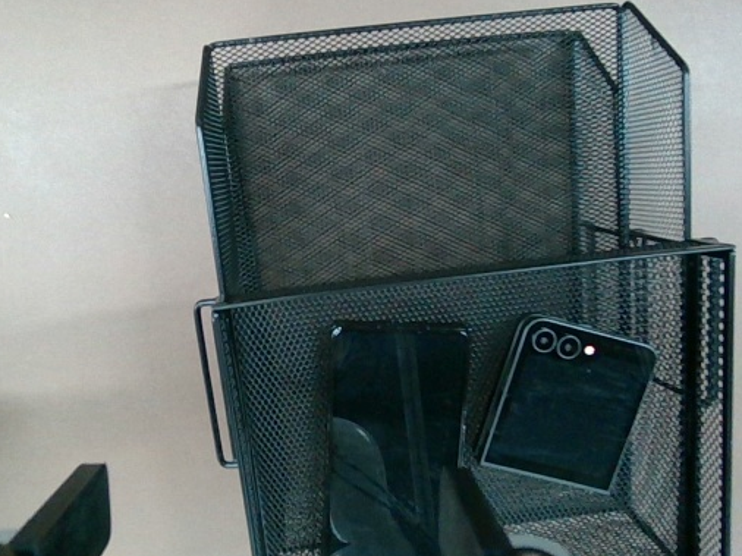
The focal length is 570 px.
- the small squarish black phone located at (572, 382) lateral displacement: right: 139 mm
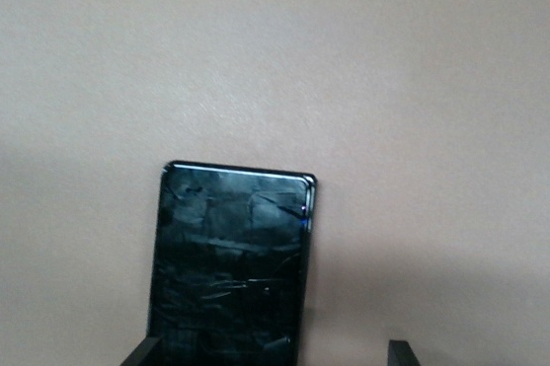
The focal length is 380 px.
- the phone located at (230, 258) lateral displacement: left: 24 mm
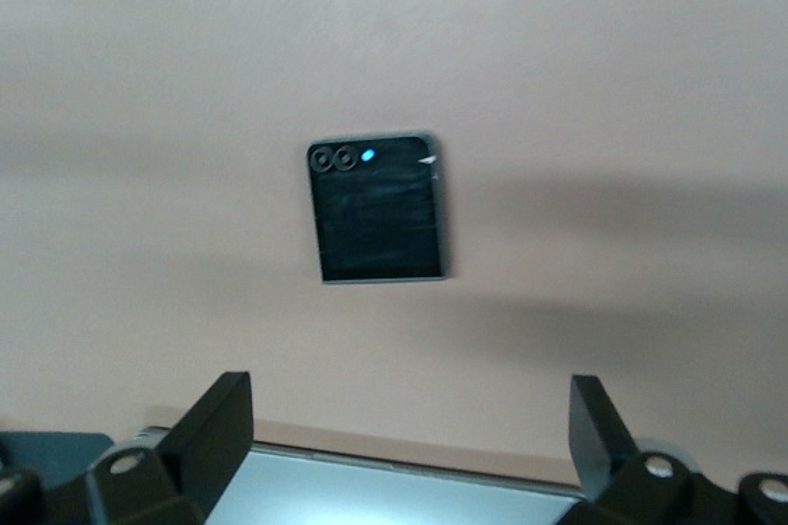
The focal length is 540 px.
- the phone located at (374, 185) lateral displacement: left: 31 mm
